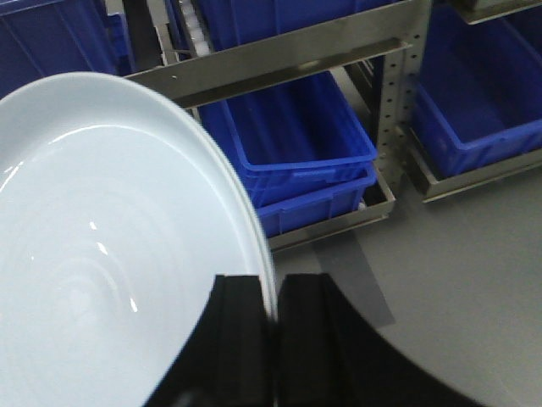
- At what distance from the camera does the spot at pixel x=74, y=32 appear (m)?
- The camera is 0.617 metres from the spot at pixel x=74, y=32.
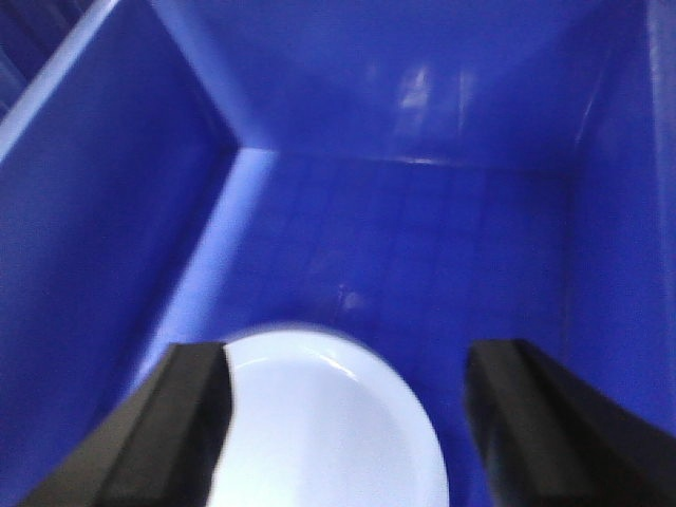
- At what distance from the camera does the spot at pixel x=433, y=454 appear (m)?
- The camera is 0.299 metres from the spot at pixel x=433, y=454.
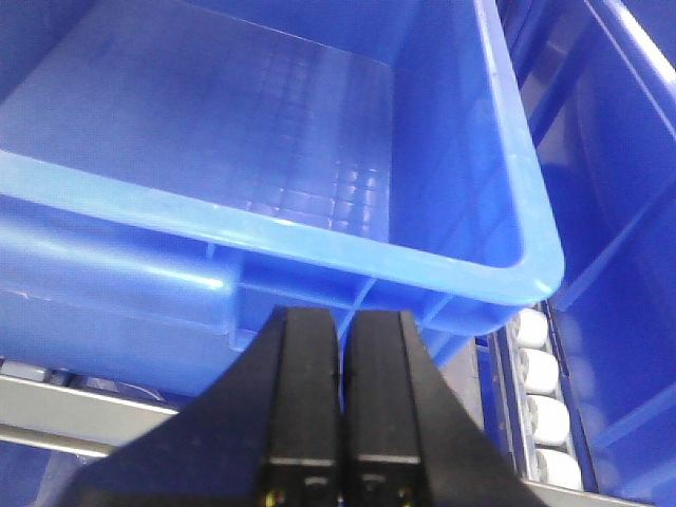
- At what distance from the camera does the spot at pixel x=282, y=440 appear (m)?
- The camera is 0.079 metres from the spot at pixel x=282, y=440.
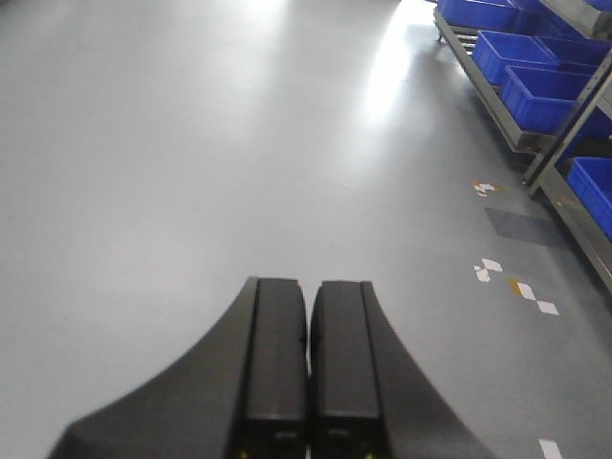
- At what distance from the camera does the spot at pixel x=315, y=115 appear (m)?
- The camera is 2.213 metres from the spot at pixel x=315, y=115.
